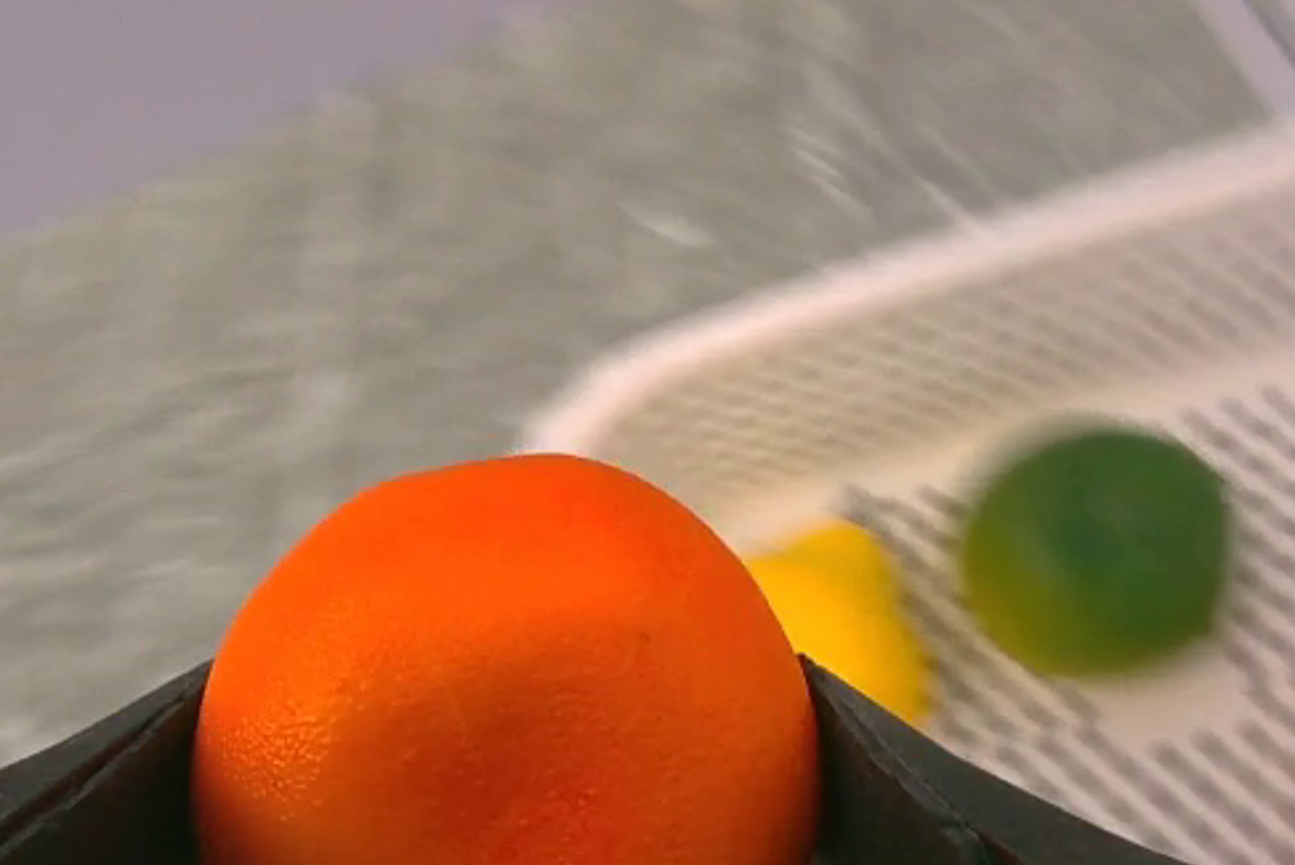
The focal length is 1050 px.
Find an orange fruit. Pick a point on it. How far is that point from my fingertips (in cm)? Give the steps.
Where the fingertips would meet: at (513, 692), depth ~ 14.9 cm
Orange fruit: at (509, 786), depth ~ 10.5 cm
Ahead = object depth - fingertip depth = 10.5 - 14.9 = -4.4 cm
Right of the fingertips ~ 0.1 cm
Down from the fingertips ~ 0.4 cm
Straight-line distance = sqrt(ahead**2 + right**2 + down**2) = sqrt((-4.4)**2 + 0.1**2 + 0.4**2) = 4.4 cm
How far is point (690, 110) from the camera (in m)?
0.429
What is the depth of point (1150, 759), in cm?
30.3
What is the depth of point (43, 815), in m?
0.092
